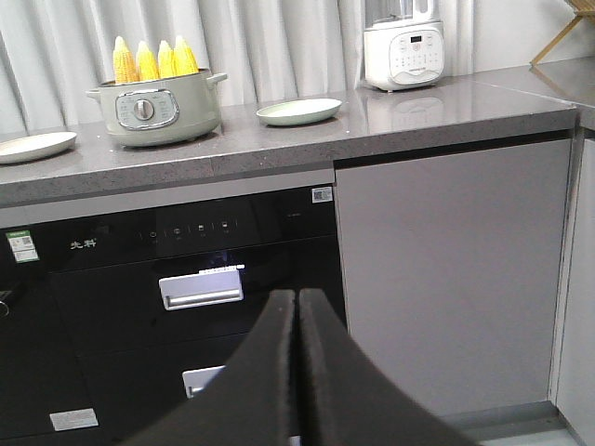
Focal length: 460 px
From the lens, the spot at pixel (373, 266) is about 0.967 m away.
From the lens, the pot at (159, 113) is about 0.915 m away.
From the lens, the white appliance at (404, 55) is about 1.222 m away.
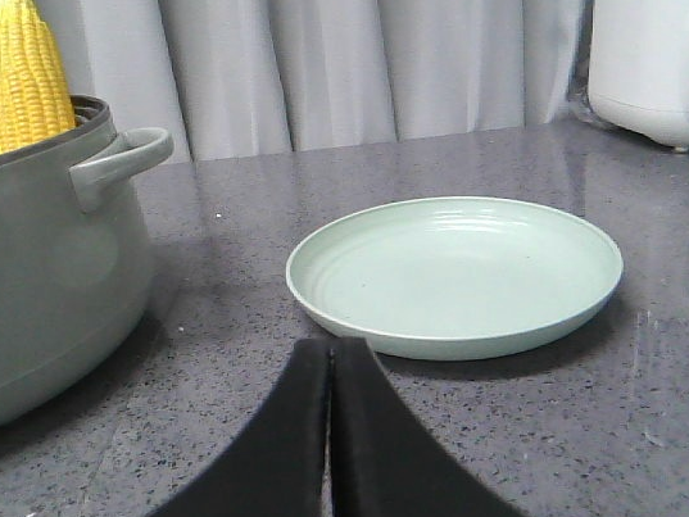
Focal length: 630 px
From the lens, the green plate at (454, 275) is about 0.418 m away.
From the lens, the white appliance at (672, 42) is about 0.564 m away.
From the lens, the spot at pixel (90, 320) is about 0.324 m away.
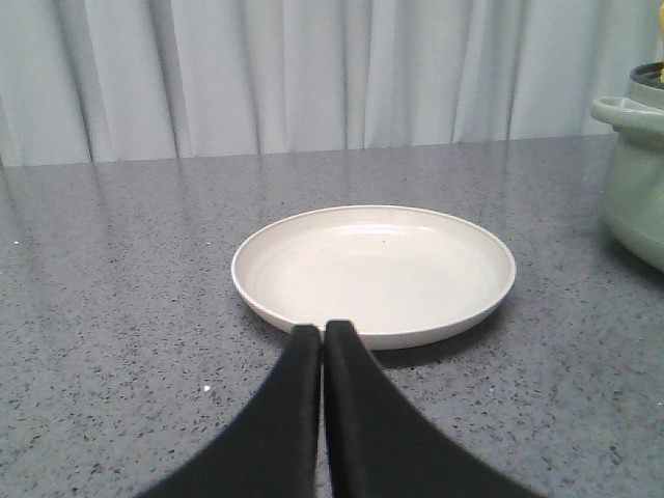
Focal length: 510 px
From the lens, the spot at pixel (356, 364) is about 0.095 m away.
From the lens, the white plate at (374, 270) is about 0.396 m away.
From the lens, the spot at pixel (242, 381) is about 0.294 m away.
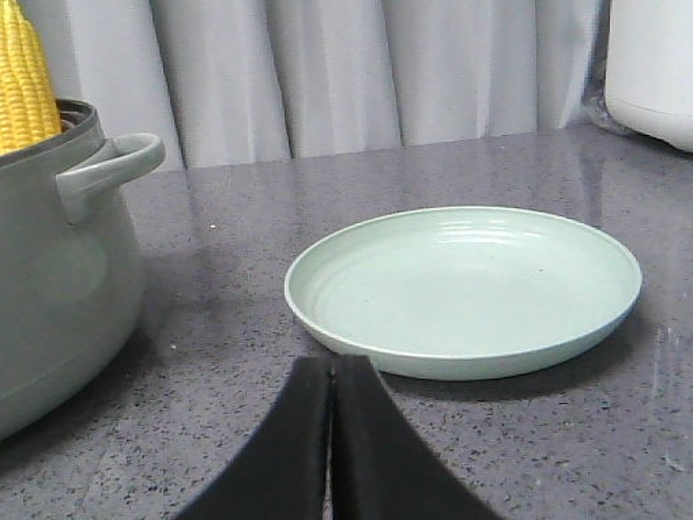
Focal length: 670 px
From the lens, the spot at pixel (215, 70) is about 0.750 m away.
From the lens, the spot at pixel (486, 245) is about 0.455 m away.
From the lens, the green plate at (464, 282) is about 0.425 m away.
